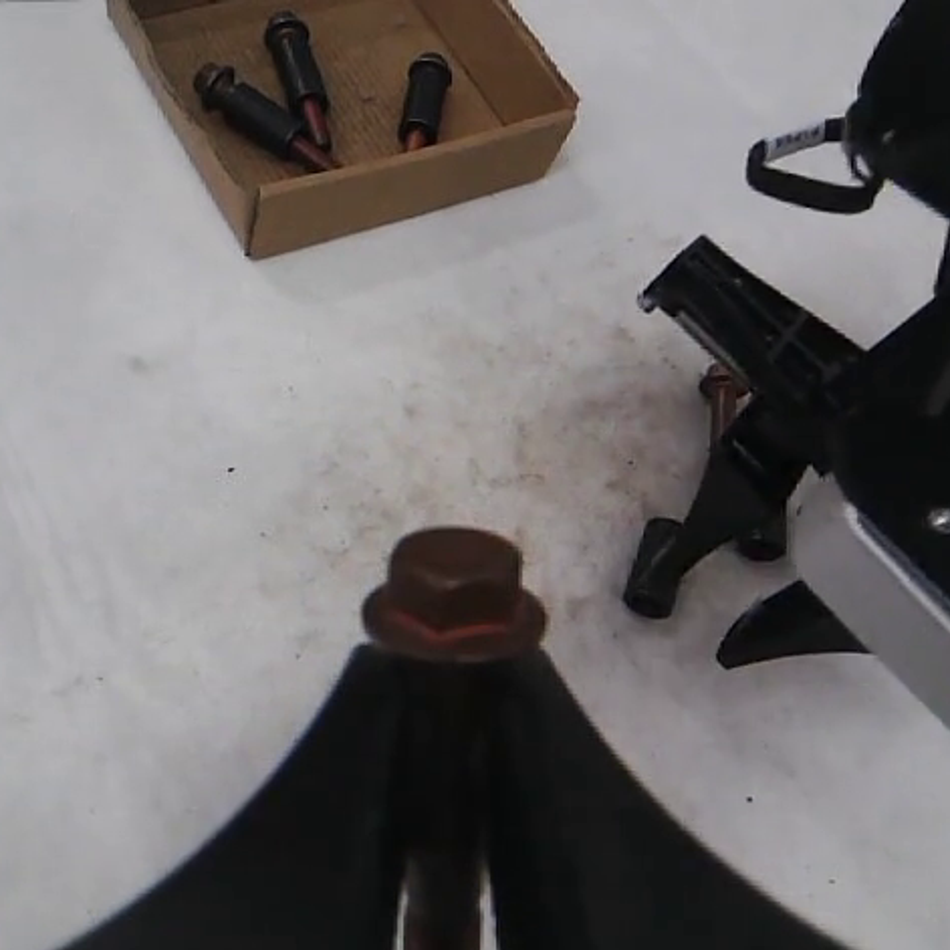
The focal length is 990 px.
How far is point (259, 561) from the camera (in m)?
0.340
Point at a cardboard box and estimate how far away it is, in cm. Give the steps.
Pixel: (404, 188)
Endpoints: (174, 130), (569, 130)
Span in the image = 569 − 174 = 395 px
Physical span ≈ 16.8 cm
Distance = focal length × physical span / span in the image = 990 × 16.8 / 395 = 42.1 cm
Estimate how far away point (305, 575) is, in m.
0.341
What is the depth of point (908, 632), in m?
0.180
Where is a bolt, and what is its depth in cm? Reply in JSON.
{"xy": [450, 594], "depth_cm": 10.3}
